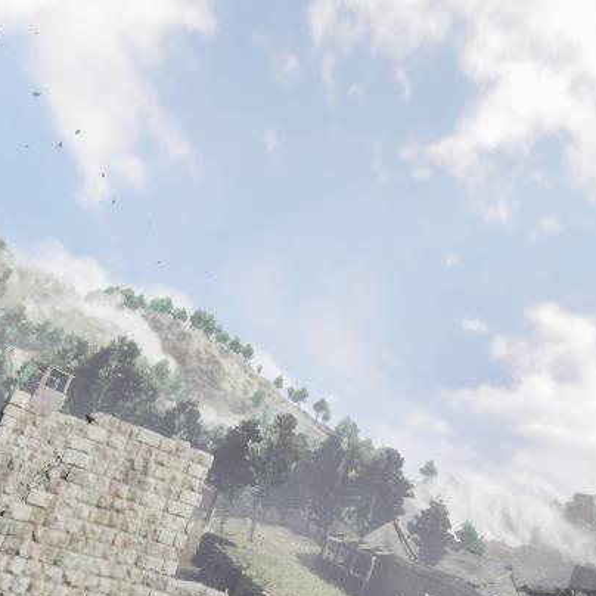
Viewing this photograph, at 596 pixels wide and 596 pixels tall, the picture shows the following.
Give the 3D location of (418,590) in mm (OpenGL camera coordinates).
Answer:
(11004, -27409, -41522)

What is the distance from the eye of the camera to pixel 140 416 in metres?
61.8

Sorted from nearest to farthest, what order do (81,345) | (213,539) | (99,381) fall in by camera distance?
(213,539) → (99,381) → (81,345)

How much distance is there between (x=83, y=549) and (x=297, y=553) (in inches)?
1755

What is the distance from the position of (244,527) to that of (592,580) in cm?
3690

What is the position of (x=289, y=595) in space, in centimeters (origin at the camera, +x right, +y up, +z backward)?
(-53, -1777, -2615)

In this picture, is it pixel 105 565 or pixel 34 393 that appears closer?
pixel 105 565

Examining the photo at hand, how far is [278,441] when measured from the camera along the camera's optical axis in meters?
51.3

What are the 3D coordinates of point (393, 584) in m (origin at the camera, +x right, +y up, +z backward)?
(9.11, -28.15, -43.46)

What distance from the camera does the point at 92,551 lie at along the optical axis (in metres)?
12.3

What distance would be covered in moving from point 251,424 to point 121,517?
3970cm

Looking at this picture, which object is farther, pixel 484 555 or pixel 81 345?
pixel 81 345

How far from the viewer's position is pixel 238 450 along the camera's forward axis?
167ft

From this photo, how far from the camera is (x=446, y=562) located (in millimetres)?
43005

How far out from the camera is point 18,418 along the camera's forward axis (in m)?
15.3

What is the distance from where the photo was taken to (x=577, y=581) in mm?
34323

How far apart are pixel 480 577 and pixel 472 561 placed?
2896mm

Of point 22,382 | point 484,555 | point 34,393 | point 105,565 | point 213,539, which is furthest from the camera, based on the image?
point 22,382

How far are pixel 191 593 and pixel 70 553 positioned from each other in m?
7.75

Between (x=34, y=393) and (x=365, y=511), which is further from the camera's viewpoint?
(x=365, y=511)

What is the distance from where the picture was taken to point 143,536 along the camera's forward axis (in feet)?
43.2

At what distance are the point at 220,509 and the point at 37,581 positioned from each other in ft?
232

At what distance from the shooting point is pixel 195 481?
47.6 feet
